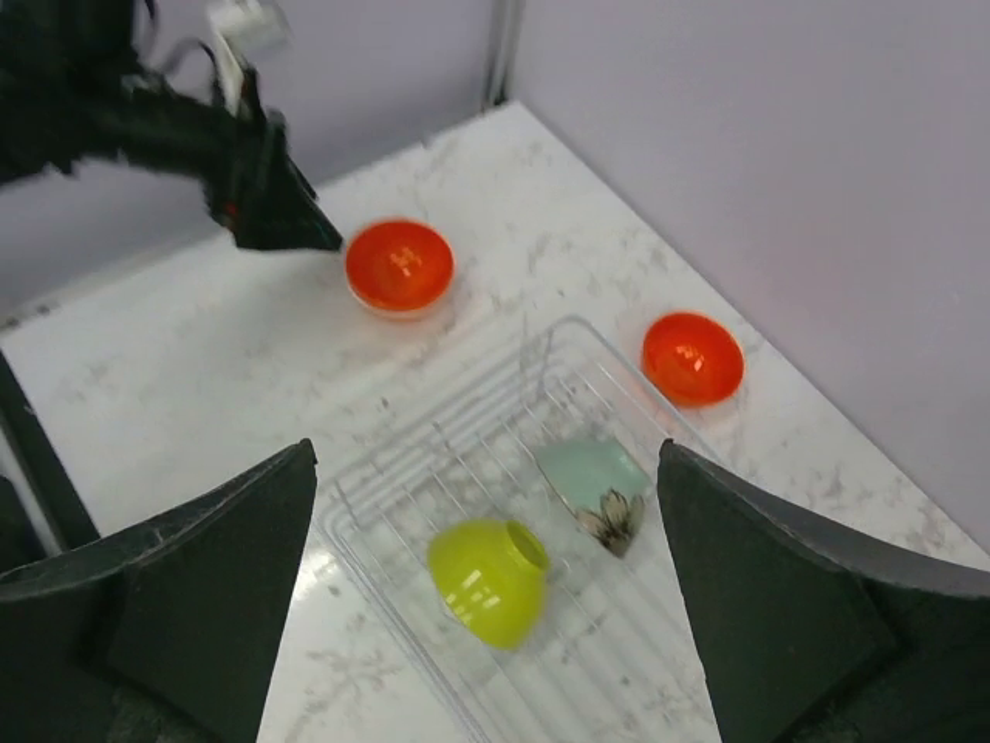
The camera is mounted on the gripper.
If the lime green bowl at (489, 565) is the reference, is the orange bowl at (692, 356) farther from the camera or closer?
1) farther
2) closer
1
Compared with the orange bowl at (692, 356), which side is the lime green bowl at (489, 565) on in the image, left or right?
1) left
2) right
1
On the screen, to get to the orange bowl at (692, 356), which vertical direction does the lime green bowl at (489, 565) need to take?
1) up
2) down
1
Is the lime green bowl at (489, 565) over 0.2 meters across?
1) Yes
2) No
2
